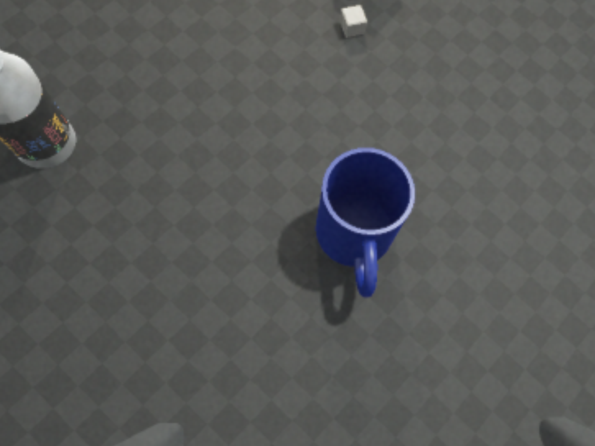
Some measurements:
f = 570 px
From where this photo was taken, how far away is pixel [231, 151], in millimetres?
518 mm
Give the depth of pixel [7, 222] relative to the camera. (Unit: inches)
19.3 in
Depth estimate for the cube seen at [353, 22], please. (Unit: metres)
0.546 m
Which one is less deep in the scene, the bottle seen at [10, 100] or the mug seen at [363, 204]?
the bottle
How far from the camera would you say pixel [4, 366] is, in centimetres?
45.1 cm
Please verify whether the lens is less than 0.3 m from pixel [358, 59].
nope
